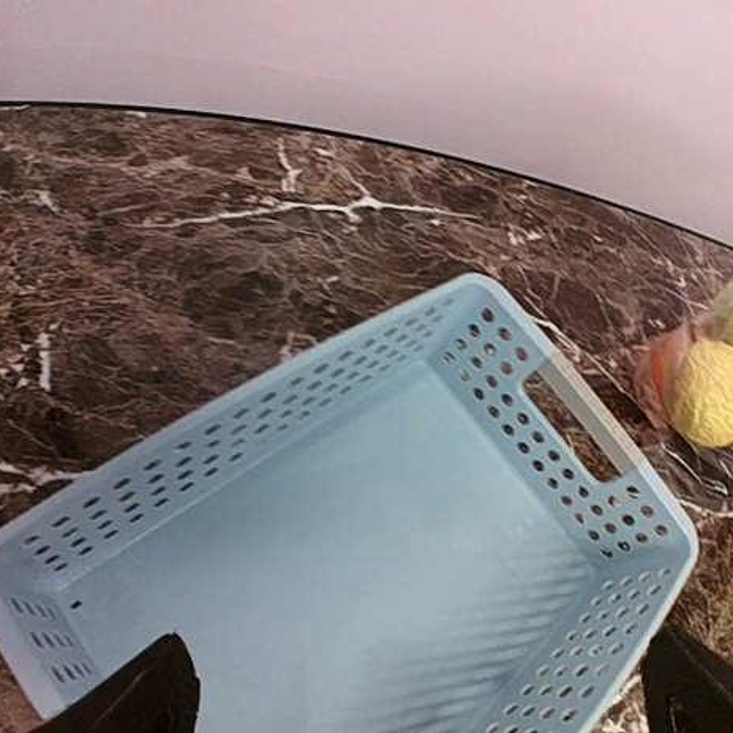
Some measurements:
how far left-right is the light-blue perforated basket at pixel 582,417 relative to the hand right by 9.2cm
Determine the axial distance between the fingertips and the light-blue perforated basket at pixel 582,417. 19.7cm
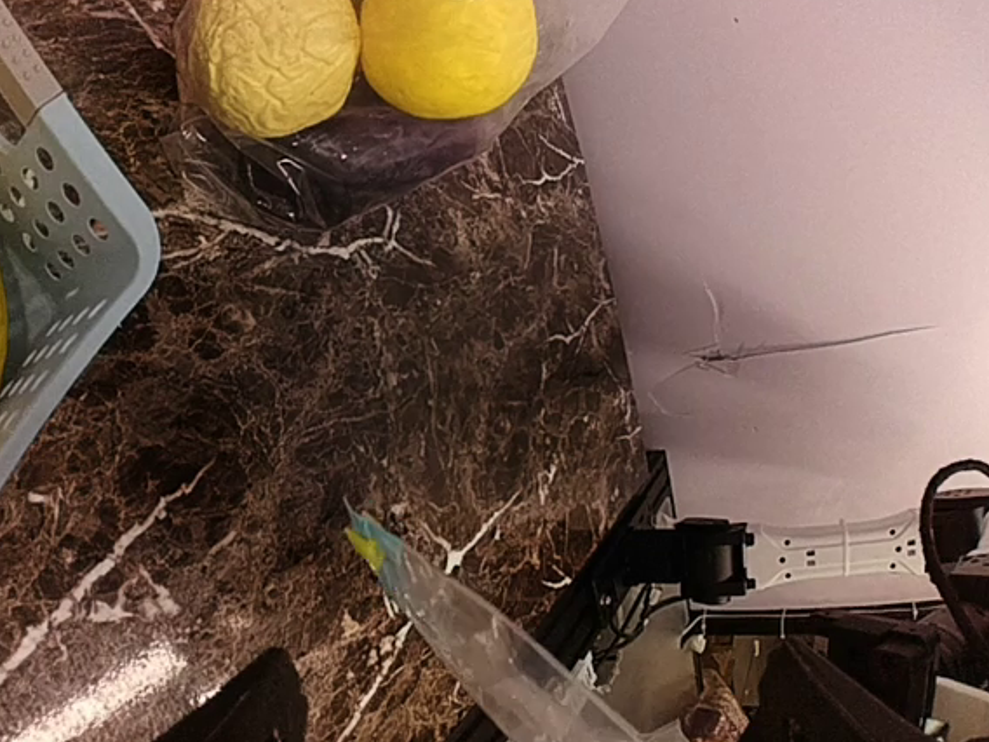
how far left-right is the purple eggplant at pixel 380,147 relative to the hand left by 6.5cm
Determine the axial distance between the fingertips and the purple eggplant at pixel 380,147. 19.8cm
